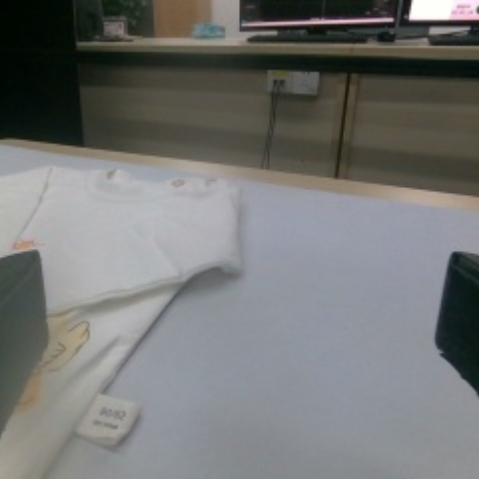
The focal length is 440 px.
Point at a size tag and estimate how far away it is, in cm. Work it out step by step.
Position in the image: (106, 424)
Opposite edges: (98, 441), (118, 400)
Apparent size = sqrt((118 - 98)**2 + (441 - 400)**2) = 46 px
Real size ~ 2.0 cm
Distance = focal length * real size / apparent size = 440 * 2.0 / 46 = 19.1 cm
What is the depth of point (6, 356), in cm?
7.4
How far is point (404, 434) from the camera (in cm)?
18.9
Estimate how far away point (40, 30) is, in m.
1.228
